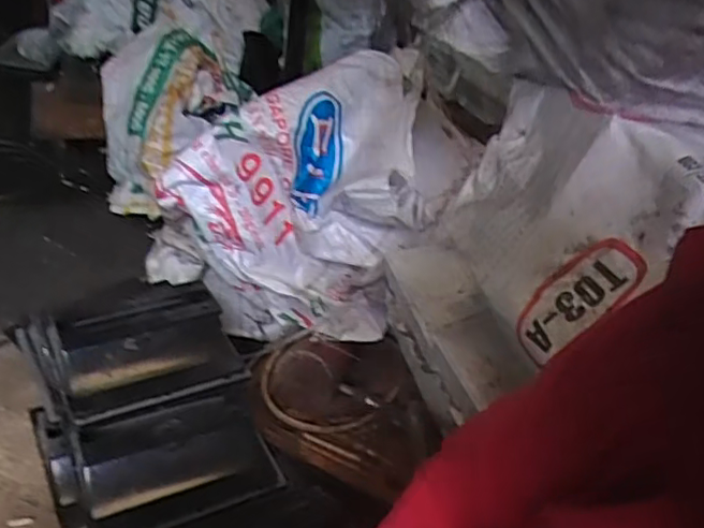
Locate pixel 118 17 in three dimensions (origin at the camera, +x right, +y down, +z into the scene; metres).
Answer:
(-0.834, -0.880, 2.316)

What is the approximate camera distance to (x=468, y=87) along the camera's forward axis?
1.145m

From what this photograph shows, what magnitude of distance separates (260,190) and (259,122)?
0.371 feet

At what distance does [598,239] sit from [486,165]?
213 mm

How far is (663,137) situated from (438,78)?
0.808 metres

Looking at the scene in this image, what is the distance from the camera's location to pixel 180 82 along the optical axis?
173.8cm

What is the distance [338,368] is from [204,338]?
0.791ft

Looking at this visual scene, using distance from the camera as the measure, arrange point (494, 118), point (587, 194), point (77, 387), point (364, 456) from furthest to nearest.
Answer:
point (494, 118) → point (364, 456) → point (77, 387) → point (587, 194)

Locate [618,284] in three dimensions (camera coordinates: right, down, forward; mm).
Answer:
(224, 18, 544)

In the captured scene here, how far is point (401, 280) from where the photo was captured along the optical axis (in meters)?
0.953

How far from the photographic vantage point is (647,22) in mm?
549

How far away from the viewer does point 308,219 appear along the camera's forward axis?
3.525 ft

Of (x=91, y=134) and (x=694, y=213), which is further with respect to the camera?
(x=91, y=134)

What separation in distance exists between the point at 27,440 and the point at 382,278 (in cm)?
64.4

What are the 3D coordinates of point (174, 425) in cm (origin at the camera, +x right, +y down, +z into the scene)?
(-23.6, 21.5, 86.2)

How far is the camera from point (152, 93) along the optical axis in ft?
5.869

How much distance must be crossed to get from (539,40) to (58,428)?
31.59 inches

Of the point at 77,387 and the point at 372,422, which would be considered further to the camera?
the point at 372,422

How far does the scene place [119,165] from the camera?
1.780m

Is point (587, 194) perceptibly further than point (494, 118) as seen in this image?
No

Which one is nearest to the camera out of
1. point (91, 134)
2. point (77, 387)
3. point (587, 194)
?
point (587, 194)

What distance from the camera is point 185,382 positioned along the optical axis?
0.898 m

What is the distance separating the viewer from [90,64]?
2.405m
